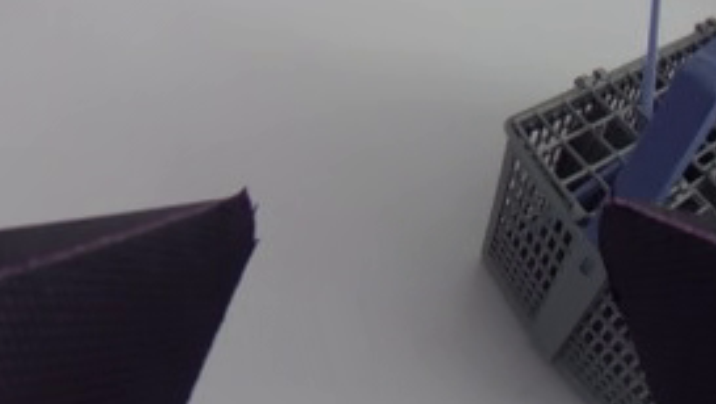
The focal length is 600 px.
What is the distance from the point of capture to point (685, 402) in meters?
0.07

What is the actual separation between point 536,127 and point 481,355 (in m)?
0.14

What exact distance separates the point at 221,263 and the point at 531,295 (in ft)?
0.78

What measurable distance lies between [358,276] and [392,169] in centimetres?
8.3

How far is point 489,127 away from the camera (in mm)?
415

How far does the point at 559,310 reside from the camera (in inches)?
10.82

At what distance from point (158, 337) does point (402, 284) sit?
10.77 inches

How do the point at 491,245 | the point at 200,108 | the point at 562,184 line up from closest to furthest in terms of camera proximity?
the point at 562,184 → the point at 491,245 → the point at 200,108

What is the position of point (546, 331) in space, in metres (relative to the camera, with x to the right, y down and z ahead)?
(0.095, 0.071, 0.296)

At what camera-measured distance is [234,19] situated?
48.9 cm

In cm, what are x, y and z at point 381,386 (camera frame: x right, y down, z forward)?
(1.0, 10.1, 31.3)

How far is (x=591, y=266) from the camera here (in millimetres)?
236

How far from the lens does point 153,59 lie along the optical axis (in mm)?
463

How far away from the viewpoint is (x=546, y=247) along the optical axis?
26.7 cm

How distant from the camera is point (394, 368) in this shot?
320 mm

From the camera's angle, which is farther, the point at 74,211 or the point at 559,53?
the point at 559,53

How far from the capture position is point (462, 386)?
0.31m

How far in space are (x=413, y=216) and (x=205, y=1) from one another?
28.6 centimetres

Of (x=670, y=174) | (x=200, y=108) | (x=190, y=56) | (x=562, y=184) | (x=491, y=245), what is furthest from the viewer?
(x=190, y=56)

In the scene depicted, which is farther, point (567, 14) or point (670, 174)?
point (567, 14)

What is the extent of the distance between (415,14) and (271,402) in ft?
1.11

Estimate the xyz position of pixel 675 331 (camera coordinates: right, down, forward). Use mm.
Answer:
(44, 21, 77)
